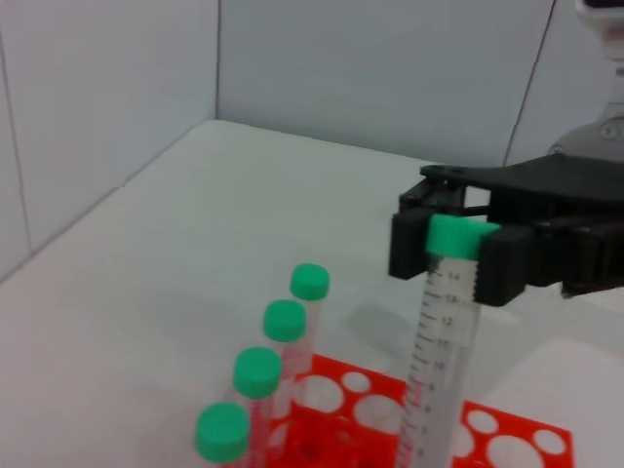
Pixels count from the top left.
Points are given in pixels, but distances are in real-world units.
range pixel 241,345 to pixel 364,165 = 355 mm.
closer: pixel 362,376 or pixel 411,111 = Pixel 362,376.
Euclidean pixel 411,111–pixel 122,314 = 453 mm.
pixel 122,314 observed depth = 447 mm.
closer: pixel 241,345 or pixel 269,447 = Pixel 269,447.
